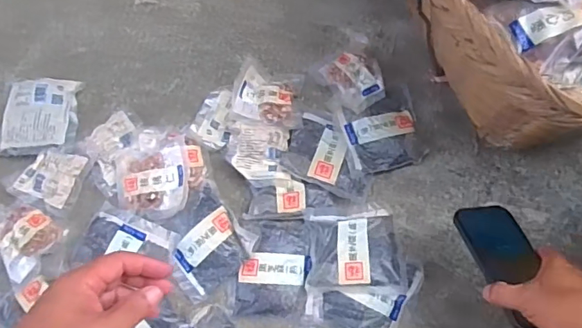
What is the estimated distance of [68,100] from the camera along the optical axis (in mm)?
800

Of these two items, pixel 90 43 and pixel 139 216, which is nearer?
pixel 139 216

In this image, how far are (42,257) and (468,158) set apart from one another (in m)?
0.68

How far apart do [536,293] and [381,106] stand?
0.38 meters

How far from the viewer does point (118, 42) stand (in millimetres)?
857

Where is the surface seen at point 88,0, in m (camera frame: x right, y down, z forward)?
(-0.364, -0.295, 0.879)

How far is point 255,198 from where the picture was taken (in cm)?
74.4

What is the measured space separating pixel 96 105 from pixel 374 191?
0.48 m

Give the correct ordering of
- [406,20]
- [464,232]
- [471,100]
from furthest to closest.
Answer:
[406,20], [471,100], [464,232]

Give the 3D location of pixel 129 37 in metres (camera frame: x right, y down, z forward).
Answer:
(-0.285, -0.222, 0.860)

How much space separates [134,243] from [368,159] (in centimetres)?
37.9

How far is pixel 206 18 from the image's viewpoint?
86.4 cm

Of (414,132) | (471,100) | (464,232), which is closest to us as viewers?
(464,232)

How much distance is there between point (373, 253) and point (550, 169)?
320 mm

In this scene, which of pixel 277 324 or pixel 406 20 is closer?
pixel 277 324

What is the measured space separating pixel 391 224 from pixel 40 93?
1.973ft

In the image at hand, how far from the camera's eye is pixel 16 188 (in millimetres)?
765

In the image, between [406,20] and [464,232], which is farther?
[406,20]

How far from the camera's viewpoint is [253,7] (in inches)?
34.18

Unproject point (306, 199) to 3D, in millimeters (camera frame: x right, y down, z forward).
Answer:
(23, 53, 734)

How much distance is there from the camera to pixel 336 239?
0.70 meters

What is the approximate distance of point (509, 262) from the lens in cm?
58.1

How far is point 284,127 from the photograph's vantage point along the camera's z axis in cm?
77.8
